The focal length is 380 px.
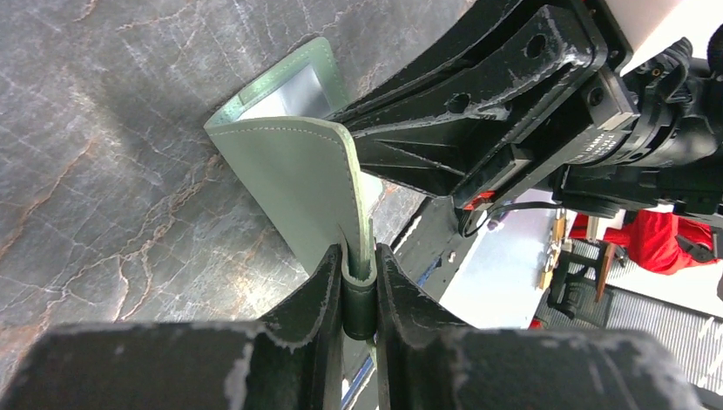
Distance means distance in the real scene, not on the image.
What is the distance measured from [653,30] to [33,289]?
0.213 metres

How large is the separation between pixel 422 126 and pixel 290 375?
13.8cm

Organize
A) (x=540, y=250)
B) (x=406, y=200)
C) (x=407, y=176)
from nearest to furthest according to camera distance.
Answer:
1. (x=407, y=176)
2. (x=406, y=200)
3. (x=540, y=250)

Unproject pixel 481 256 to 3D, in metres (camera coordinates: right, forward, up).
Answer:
(0.146, 0.458, -0.062)

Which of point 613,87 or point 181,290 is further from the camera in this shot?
point 181,290

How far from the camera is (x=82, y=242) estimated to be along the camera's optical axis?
0.129 m

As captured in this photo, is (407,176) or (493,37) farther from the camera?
(407,176)

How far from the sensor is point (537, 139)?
0.523ft

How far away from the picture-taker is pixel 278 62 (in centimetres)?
17.5

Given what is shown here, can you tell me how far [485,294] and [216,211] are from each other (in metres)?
0.427

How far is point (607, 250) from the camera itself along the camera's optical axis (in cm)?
303.6

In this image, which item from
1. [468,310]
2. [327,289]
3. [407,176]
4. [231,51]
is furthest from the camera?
[468,310]

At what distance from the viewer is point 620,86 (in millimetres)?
122

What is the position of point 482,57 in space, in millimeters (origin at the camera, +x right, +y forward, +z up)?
(47, 147, 58)

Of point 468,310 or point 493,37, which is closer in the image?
point 493,37

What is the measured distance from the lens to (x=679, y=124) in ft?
0.536

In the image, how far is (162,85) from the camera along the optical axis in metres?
0.138

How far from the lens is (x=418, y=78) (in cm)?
15.8

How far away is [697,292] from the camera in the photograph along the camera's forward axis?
11.414 feet

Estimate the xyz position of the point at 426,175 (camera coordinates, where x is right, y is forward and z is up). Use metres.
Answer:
(0.034, 0.197, 0.015)

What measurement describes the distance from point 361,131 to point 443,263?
0.766 ft

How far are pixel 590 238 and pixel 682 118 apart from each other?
1336 millimetres

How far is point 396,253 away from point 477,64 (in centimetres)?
17.9
